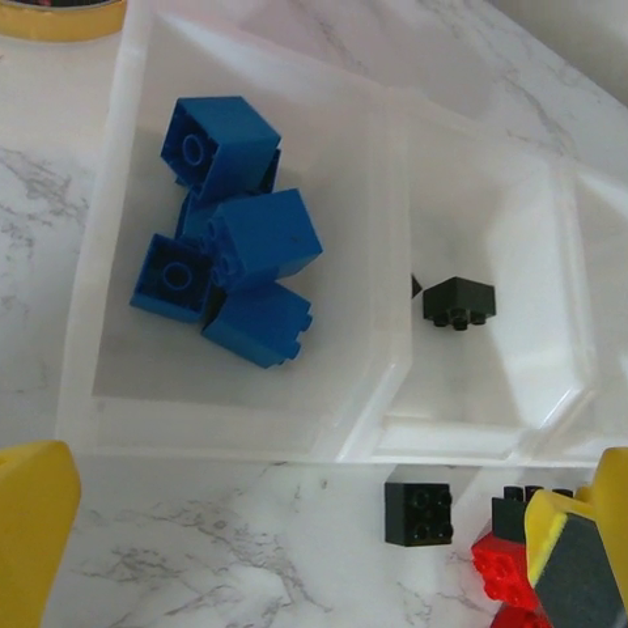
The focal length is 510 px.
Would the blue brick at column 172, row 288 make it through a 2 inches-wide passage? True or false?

true

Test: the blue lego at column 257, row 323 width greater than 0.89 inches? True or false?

true

